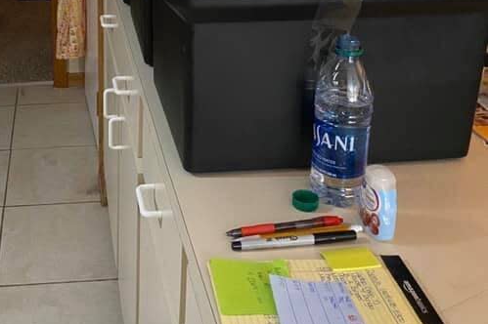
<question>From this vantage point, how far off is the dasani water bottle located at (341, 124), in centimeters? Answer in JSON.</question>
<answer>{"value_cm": 131.9}</answer>
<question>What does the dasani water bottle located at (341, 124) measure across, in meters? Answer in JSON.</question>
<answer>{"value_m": 0.066}</answer>
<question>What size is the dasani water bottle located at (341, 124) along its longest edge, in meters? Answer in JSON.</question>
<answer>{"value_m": 0.205}</answer>
